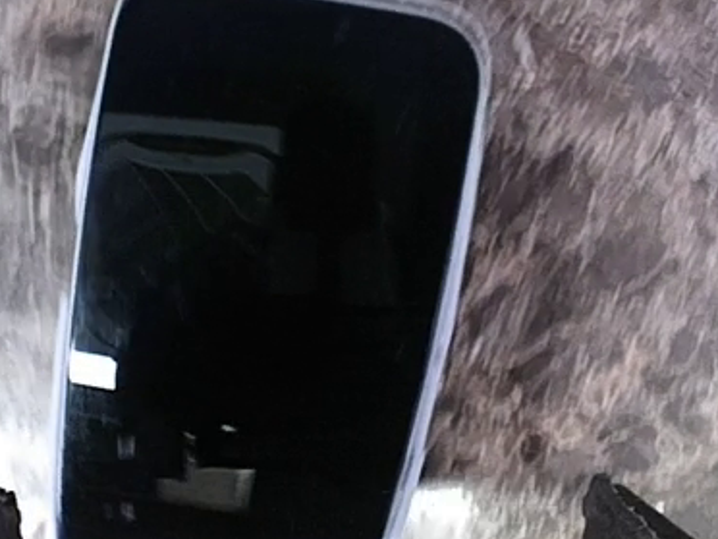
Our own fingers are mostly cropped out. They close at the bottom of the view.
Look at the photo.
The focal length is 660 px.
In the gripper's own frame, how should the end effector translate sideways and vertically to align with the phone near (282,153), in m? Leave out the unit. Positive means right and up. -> -0.004, 0.039
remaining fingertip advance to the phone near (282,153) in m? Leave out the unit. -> 0.060
